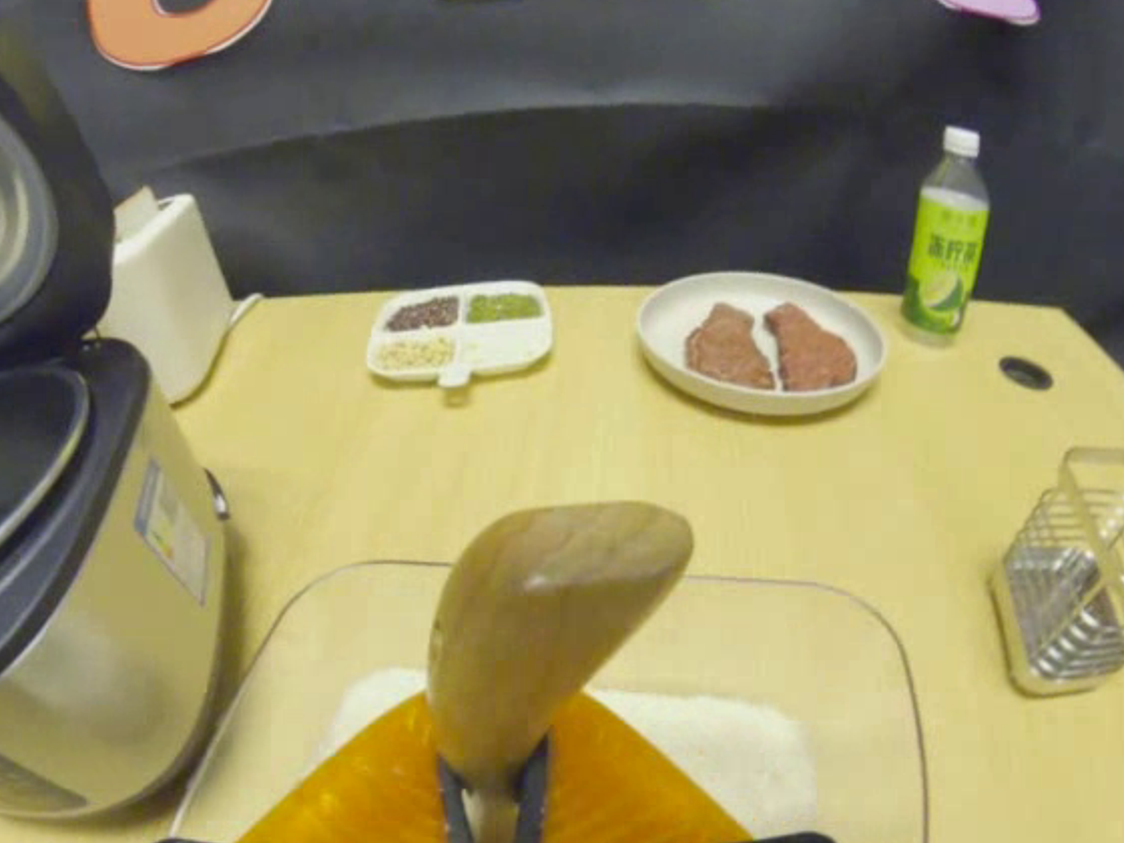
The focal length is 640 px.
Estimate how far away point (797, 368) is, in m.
0.44
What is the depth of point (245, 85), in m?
0.61
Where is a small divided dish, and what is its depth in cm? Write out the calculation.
Pixel: (458, 332)
Opposite edges: (368, 345), (553, 326)
Span in pixels = √((553 − 368)² + (345 − 326)²) = 186 px
Physical span ≈ 16.4 cm
Depth = focal length × physical span / span in pixels = 640 × 16.4 / 186 = 56.4 cm
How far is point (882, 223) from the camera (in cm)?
61.3
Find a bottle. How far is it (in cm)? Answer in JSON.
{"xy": [950, 231], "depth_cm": 39.2}
